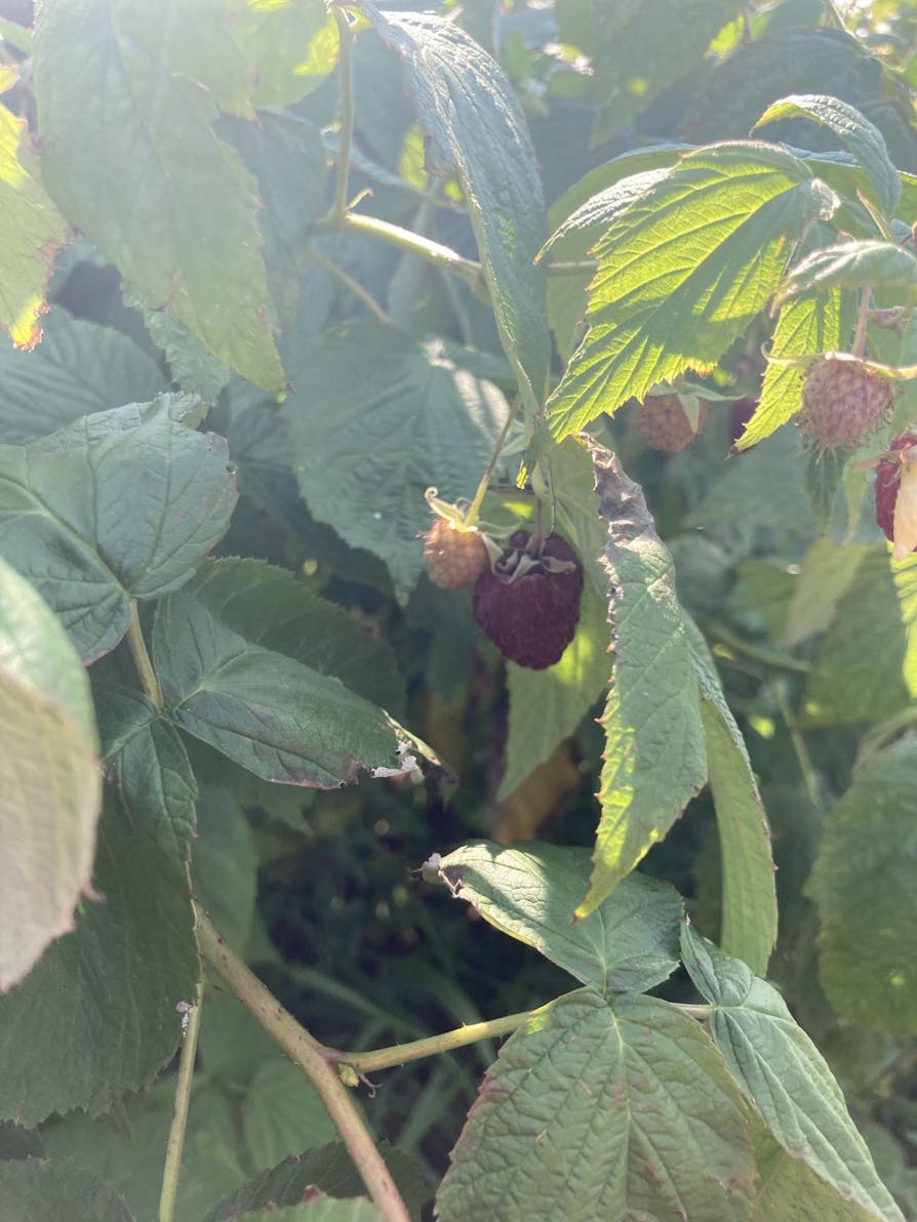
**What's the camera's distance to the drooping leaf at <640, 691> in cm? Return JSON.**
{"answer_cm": 20.7}

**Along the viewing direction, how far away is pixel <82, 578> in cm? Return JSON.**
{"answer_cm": 22.6}

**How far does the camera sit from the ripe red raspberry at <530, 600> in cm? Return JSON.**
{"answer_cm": 25.3}

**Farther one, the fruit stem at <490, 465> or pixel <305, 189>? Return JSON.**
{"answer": "pixel <305, 189>"}

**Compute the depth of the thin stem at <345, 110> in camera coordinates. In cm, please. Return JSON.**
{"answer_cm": 26.6}

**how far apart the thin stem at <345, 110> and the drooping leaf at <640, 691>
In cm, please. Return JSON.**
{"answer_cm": 11.7}

